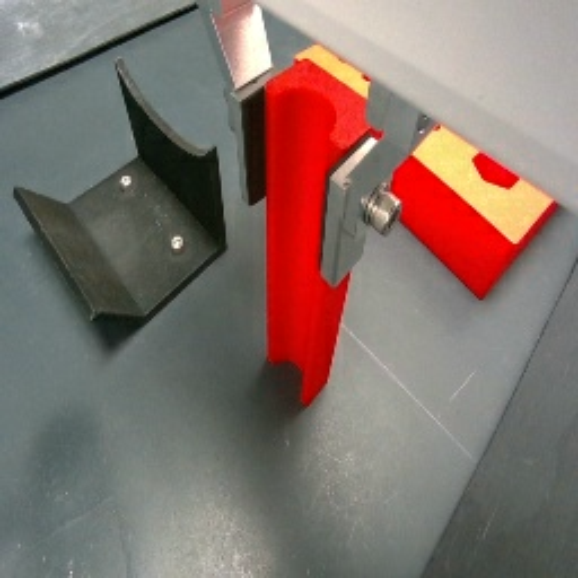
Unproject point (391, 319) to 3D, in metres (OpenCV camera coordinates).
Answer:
(0.081, 0.017, 0.261)

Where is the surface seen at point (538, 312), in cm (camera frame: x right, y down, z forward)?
(19.7, 1.4, 26.8)

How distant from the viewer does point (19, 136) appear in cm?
34.5

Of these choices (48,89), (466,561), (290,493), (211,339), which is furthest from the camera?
(48,89)

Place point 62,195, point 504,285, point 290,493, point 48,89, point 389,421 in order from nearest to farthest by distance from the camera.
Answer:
point 290,493
point 389,421
point 504,285
point 62,195
point 48,89

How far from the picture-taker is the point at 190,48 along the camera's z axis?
0.433 metres

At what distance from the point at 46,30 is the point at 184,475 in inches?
15.92

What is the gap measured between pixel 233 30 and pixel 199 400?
165mm

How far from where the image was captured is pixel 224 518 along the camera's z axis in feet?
0.647

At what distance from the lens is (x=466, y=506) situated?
0.634 ft

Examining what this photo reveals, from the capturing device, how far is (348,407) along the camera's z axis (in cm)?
23.0

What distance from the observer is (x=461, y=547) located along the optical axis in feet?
0.590

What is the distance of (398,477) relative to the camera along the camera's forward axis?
0.689ft

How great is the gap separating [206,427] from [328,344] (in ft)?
0.282

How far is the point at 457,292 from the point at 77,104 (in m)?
0.397

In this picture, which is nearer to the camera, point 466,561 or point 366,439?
point 466,561

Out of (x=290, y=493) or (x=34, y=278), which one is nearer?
(x=290, y=493)

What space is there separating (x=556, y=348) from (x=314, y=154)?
205 mm

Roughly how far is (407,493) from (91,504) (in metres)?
0.182

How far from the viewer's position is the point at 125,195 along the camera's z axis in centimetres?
30.2

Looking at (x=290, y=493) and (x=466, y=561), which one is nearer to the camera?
(x=466, y=561)

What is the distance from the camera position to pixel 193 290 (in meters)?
0.268

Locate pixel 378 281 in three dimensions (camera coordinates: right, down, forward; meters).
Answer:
(0.075, -0.005, 0.277)
